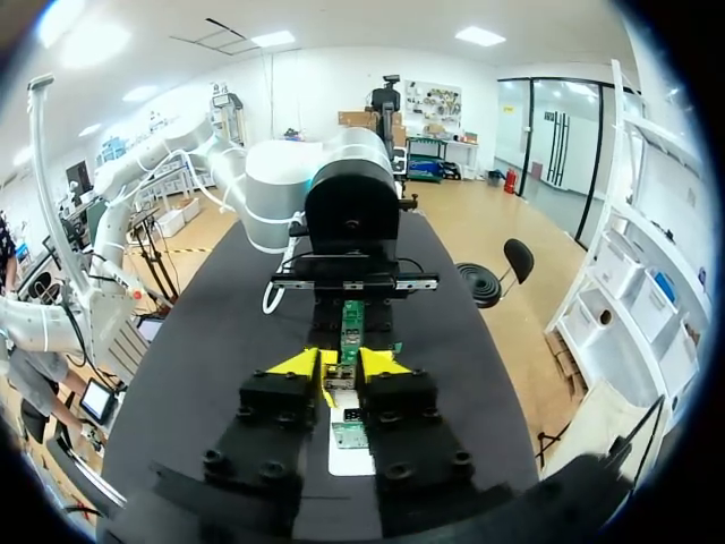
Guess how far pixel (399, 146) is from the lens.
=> The estimated depth of pixel (399, 146) from the camera is 281.4 cm.
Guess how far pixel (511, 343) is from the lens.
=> The estimated depth of pixel (511, 343) from the camera is 111.5 cm.
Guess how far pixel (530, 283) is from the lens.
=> The estimated depth of pixel (530, 283) from the camera is 151.5 cm.
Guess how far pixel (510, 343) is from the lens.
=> The estimated depth of pixel (510, 343) from the camera is 112.0 cm.
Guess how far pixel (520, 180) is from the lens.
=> The estimated depth of pixel (520, 180) from the camera is 325.4 cm.
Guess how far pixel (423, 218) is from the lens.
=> The estimated depth of pixel (423, 218) from the camera is 78.9 cm.
